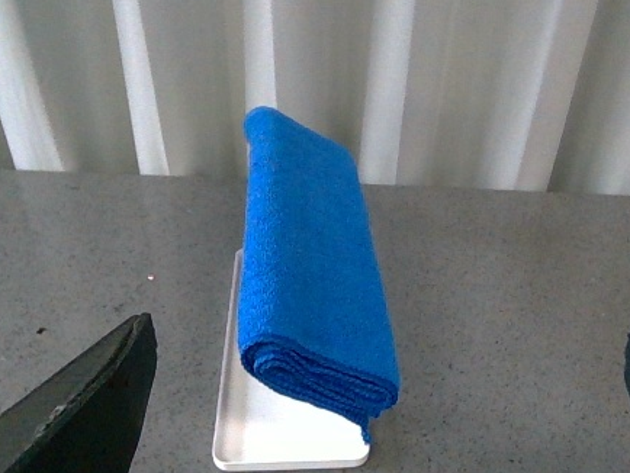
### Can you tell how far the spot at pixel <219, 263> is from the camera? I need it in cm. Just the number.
59.1

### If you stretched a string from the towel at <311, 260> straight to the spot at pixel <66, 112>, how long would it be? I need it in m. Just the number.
0.490

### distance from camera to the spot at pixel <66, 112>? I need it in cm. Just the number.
70.9

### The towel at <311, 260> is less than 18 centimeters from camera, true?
No

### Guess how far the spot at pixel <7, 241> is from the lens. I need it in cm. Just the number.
61.5

